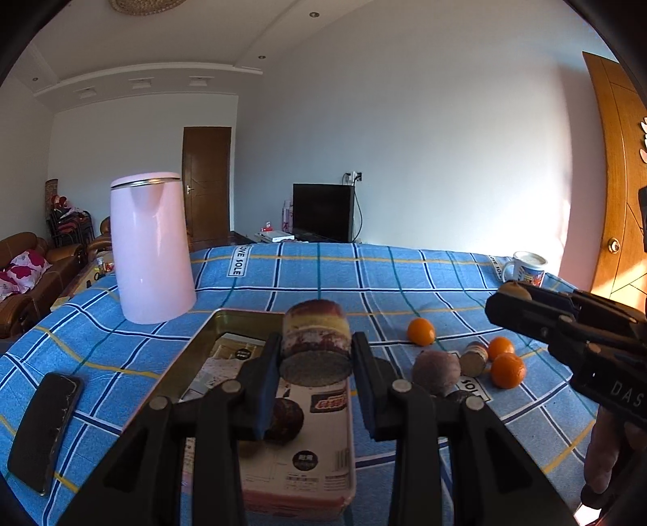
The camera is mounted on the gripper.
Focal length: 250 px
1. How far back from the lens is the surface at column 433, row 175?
128.2 centimetres
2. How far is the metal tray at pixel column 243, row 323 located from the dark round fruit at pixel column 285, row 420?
14.8 centimetres
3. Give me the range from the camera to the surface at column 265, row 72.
261.2 centimetres
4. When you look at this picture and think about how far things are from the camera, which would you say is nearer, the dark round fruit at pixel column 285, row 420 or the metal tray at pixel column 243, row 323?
The dark round fruit
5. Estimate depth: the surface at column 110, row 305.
30.7 centimetres
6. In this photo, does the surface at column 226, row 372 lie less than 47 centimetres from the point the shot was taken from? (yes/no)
Yes
